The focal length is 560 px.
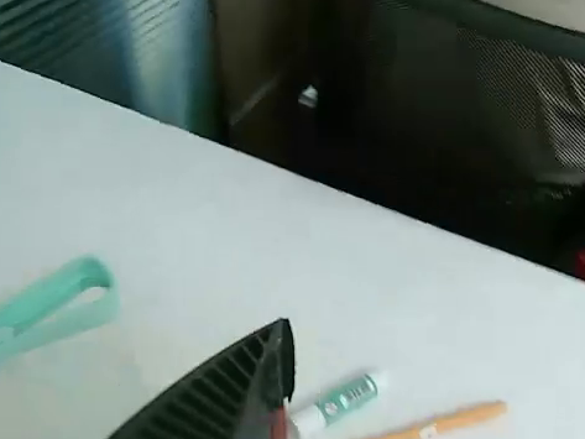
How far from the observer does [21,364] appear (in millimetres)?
421

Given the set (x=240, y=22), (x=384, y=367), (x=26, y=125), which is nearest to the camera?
(x=384, y=367)

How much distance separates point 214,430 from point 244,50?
1.217 m

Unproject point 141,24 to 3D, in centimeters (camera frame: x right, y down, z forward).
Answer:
(-27.0, -35.1, 104.9)

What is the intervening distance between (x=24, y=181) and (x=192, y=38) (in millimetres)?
717

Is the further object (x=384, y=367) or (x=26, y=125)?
(x=26, y=125)

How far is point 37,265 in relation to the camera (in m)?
0.479

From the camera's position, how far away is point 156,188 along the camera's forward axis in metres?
0.540

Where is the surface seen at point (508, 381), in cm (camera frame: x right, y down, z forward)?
(17.3, 12.9, 43.1)

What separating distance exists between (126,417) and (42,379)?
7.0 cm

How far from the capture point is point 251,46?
1261 millimetres

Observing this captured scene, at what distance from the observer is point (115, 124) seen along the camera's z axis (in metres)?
0.594

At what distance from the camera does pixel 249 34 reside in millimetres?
1234

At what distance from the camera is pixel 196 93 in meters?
1.249

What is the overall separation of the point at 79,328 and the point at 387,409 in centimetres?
24.5

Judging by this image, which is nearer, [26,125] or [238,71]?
[26,125]

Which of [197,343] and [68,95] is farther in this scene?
[68,95]

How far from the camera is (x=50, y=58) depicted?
0.913 metres

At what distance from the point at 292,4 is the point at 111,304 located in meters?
1.064

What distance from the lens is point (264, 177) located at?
1.827 feet

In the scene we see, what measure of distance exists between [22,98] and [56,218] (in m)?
0.175

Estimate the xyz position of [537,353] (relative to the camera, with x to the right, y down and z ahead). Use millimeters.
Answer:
(203, 111, 448)

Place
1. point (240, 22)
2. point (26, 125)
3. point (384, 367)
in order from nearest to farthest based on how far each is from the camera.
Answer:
point (384, 367) < point (26, 125) < point (240, 22)
